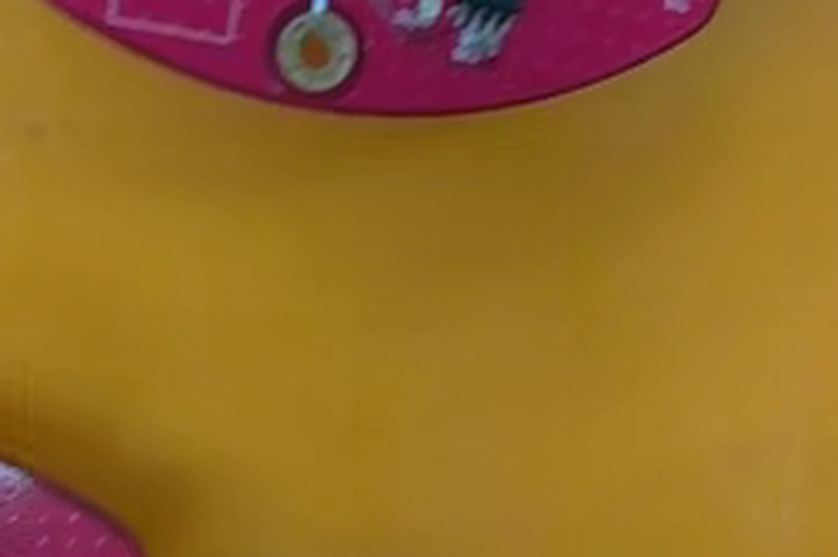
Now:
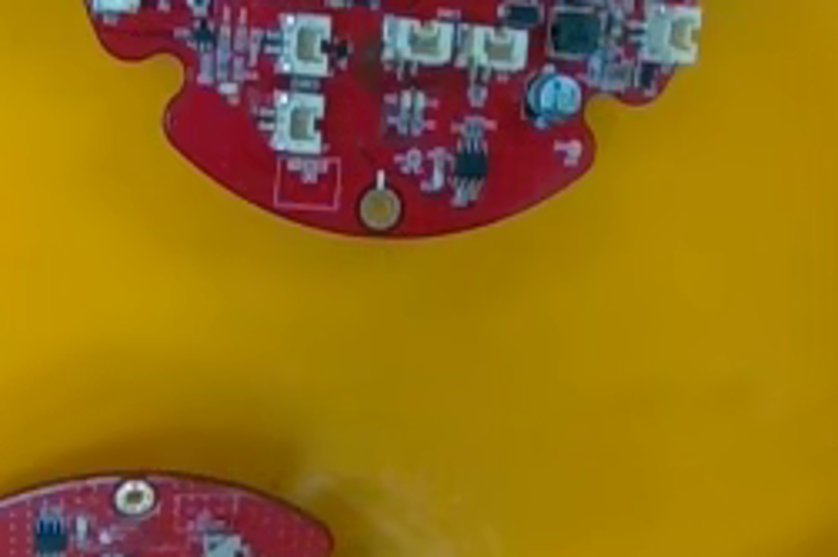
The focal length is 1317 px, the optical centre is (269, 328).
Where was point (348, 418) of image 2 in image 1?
[244, 457]
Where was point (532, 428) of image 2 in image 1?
[554, 498]
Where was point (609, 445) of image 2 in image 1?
[676, 536]
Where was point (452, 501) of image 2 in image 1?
out of view
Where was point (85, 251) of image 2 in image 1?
out of view
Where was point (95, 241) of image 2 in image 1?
out of view
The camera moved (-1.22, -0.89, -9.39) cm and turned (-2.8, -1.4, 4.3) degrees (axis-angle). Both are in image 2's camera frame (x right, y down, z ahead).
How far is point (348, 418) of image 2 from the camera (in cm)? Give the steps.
In image 1: (244, 457)
Lens distortion: small
Corrected for the turn = (244, 457) rotated by (2.8, 1.4, -4.3) degrees = (283, 393)
Disparity in x = 283 - 348 = -65 px
Pixels from centre = 283 - 269 = 14 px
Depth = (focal length * move right - pixels from centre * move ahead) / disparity = (1317 * (-1.22) - 14 * (-9.39)) / (-65) = (-1606.74 - (-131.46)) / (-65) = -1475.28 / (-65) = 22.7 cm
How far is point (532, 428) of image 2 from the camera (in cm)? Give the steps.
In image 1: (554, 498)
Lens distortion: small
Corrected for the turn = (554, 498) rotated by (2.8, 1.4, -4.3) degrees = (596, 411)
Disparity in x = 596 - 532 = 64 px
Pixels from centre = 596 - 269 = 327 px
Depth = (focal length * move right - pixels from centre * move ahead) / disparity = (1317 * (-1.22) - 327 * (-9.39)) / 64 = (-1606.74 - (-3070.53)) / 64 = 1463.79 / 64 = 22.9 cm
